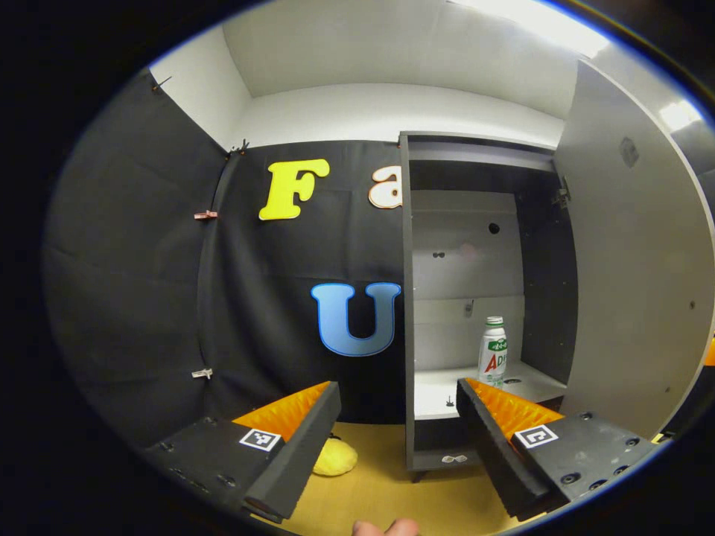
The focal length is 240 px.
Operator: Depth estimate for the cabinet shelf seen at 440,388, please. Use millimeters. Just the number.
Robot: 490
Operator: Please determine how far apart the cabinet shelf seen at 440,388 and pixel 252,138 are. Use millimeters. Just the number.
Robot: 1515
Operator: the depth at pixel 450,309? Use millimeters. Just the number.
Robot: 639
